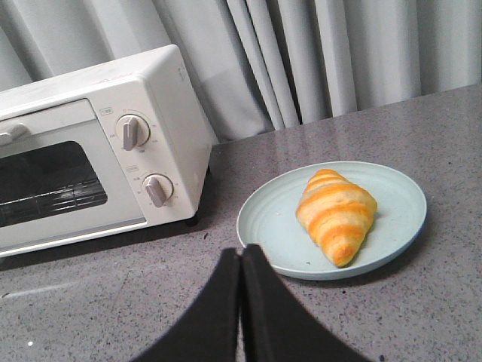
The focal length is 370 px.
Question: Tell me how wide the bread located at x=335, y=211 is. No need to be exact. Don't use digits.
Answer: Eight centimetres

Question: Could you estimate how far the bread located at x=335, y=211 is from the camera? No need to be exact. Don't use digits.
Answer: Thirty-six centimetres

